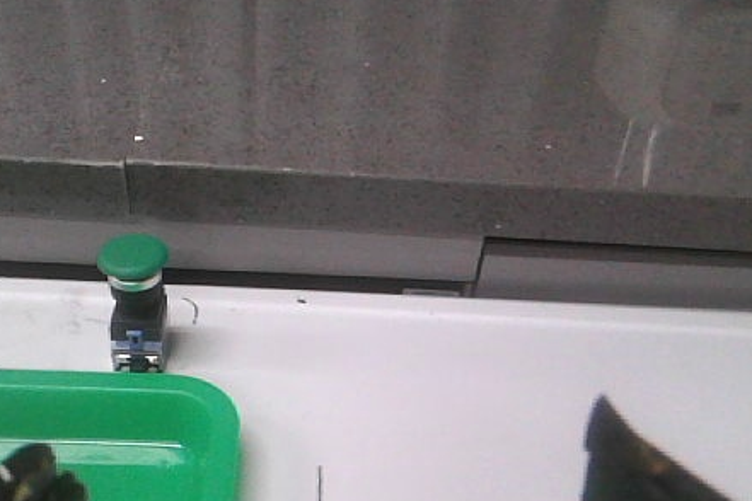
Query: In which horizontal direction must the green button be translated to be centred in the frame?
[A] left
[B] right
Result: B
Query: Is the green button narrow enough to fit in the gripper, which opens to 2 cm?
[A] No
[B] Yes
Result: A
